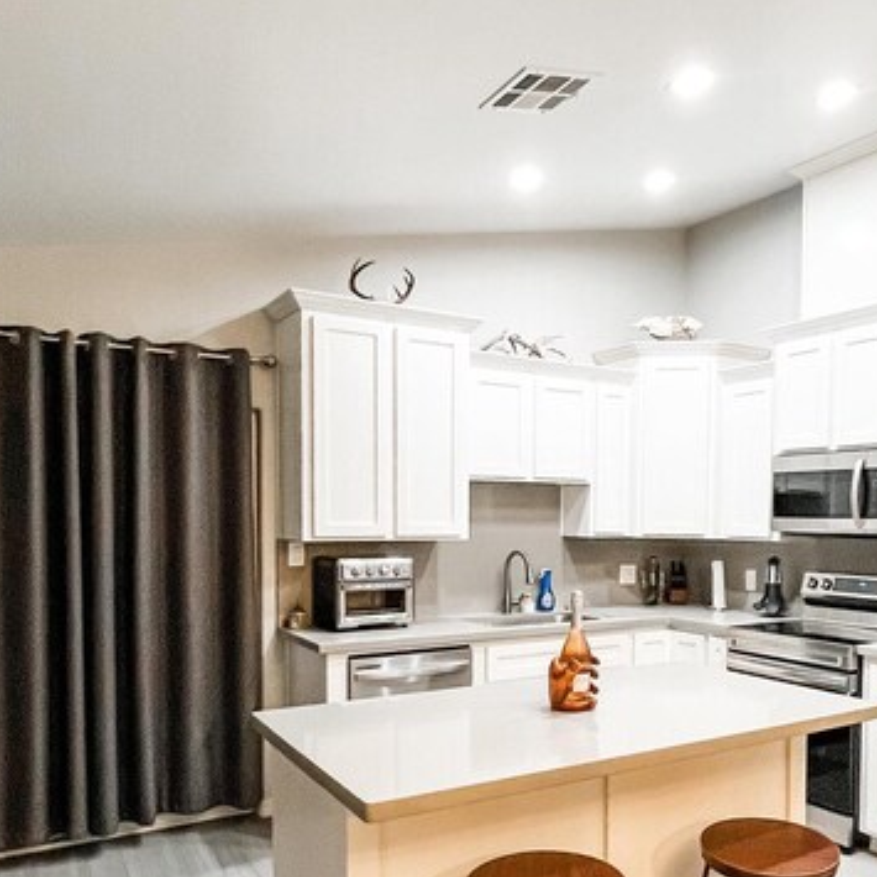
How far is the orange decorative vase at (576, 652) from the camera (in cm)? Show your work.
Edge pixels: (575, 593), (574, 713)
True size ≈ 33.4 cm
Size in pixels = √((575 − 574)² + (713 − 593)²) = 120 px
Focal length ≈ 870 px
Distance = focal length × true size ÷ size in pixels = 870 × 33.4 ÷ 120 = 242.2 cm
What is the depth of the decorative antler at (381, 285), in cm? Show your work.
Edge pixels: (347, 276), (416, 289)
True size ≈ 35.3 cm
Size in pixels = √((416 − 347)² + (289 − 276)²) = 70 px
Distance = focal length × true size ÷ size in pixels = 870 × 35.3 ÷ 70 = 438.7 cm
